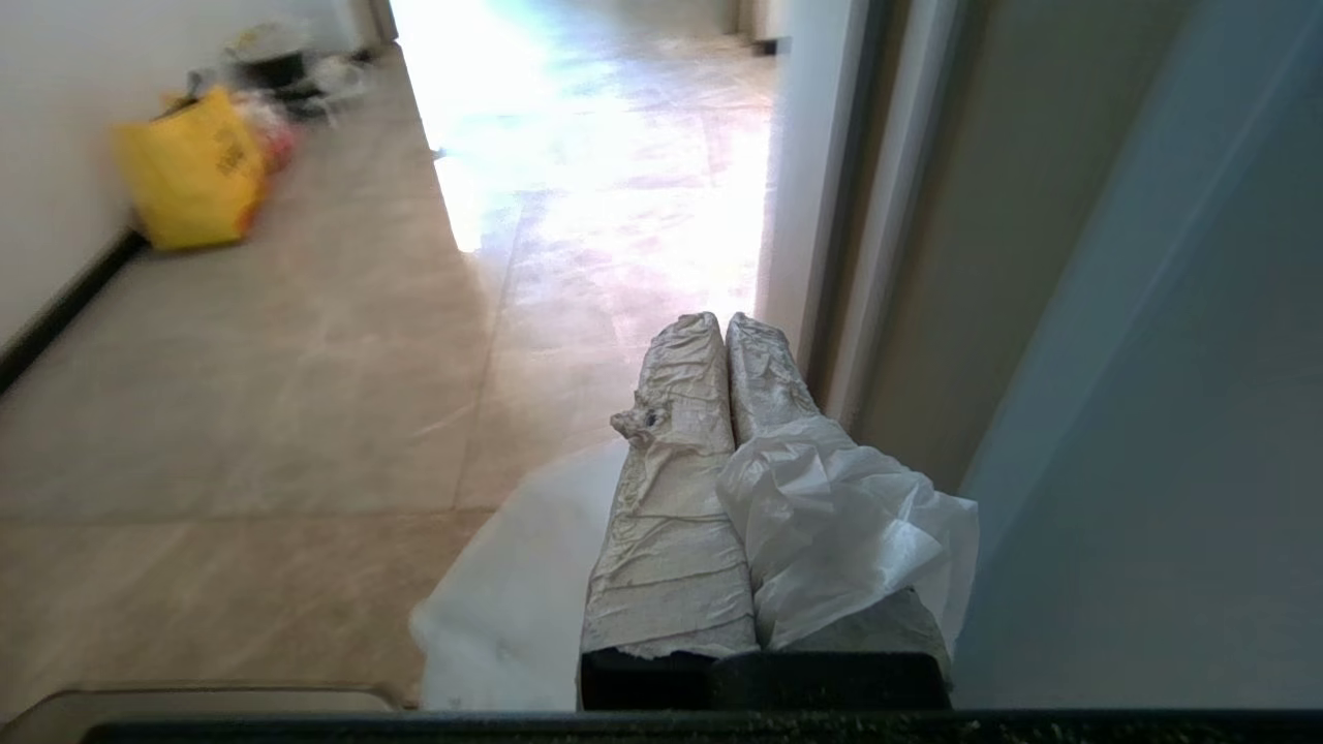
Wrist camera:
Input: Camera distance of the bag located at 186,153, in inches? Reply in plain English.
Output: The z-distance from the camera to the bag located at 186,153 is 48.5 inches.
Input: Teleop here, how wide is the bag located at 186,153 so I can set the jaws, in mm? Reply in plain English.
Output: The width of the bag located at 186,153 is 258 millimeters.
